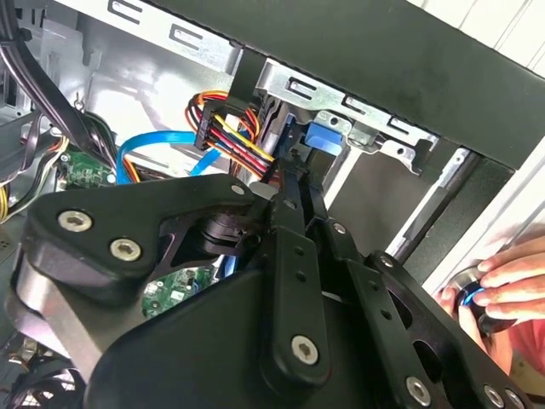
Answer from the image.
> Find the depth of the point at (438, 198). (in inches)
6.3
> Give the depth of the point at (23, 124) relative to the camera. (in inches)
8.8
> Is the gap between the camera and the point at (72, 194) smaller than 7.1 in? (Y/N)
Y
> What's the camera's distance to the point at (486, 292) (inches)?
14.8
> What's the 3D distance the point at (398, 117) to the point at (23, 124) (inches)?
9.3
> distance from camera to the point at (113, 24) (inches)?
4.7
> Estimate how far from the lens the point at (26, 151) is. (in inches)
9.1
